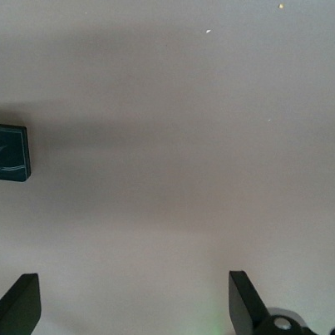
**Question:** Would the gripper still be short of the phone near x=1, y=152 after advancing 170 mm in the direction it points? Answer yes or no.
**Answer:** Yes

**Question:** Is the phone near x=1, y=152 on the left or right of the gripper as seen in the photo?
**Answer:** Left

